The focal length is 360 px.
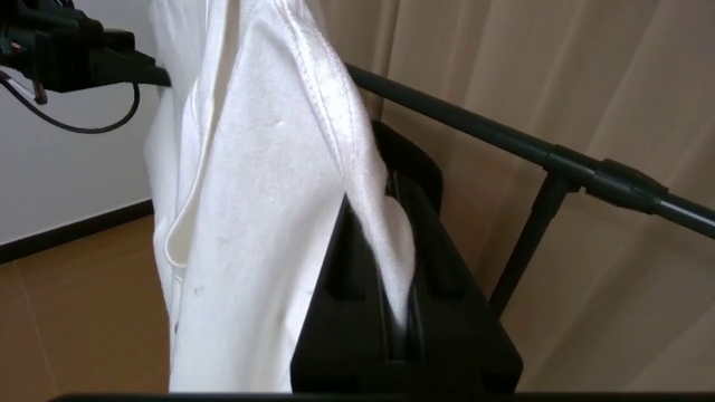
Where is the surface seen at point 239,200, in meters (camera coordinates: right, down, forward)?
(-0.055, -0.001, 0.170)

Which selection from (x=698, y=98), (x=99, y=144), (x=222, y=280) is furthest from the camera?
(x=99, y=144)

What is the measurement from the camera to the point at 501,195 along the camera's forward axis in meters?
0.703

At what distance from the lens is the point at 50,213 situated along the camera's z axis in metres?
1.432

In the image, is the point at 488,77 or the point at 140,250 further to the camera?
the point at 140,250

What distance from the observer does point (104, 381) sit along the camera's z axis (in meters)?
1.121

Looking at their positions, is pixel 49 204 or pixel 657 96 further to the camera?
pixel 49 204

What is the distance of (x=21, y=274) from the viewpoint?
1379 millimetres

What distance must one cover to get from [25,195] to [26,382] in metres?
0.680

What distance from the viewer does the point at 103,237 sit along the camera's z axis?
159.2 cm

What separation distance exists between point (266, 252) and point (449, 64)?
64.0cm

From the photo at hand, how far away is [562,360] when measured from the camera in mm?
723

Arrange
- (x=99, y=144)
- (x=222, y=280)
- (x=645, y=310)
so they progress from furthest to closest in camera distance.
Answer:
(x=99, y=144) > (x=645, y=310) > (x=222, y=280)

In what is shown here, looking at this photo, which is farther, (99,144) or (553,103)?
(99,144)

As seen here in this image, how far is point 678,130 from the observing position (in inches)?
18.85

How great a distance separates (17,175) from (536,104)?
1.683 metres

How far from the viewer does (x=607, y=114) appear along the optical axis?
0.528 meters

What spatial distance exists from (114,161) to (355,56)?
1.163m

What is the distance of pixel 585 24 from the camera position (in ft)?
1.694

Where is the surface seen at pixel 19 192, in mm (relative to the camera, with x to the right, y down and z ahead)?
(-1265, -42, 1321)

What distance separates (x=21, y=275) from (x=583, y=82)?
190.8cm

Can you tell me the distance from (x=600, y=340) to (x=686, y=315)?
14.8 cm

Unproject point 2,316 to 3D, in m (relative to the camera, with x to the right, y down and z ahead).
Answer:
(-1.240, 0.396, 1.236)
